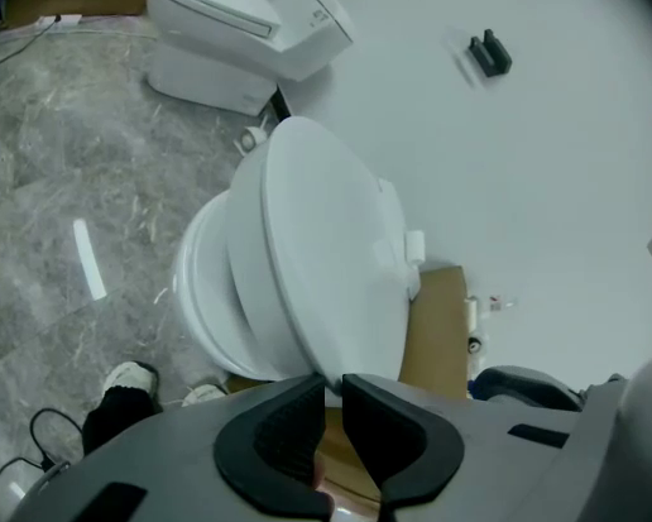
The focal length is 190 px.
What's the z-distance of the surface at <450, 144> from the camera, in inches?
The surface at <450, 144> sits about 25.5 inches away.

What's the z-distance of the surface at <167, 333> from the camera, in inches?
The surface at <167, 333> sits about 17.3 inches away.

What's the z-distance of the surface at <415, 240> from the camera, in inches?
The surface at <415, 240> sits about 23.0 inches away.

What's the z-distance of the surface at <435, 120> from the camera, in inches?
The surface at <435, 120> sits about 25.5 inches away.

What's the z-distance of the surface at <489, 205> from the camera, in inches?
The surface at <489, 205> sits about 24.7 inches away.

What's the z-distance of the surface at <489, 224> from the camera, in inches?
The surface at <489, 224> sits about 25.4 inches away.

